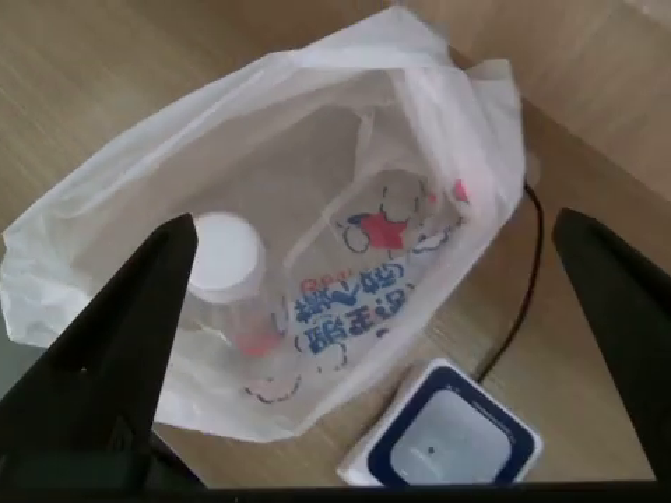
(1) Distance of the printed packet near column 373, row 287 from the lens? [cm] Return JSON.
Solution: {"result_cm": 40.4}
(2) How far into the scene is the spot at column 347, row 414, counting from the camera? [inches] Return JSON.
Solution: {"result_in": 14.1}
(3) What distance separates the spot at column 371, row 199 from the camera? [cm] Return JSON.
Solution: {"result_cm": 43.9}
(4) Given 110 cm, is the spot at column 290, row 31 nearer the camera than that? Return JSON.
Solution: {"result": true}
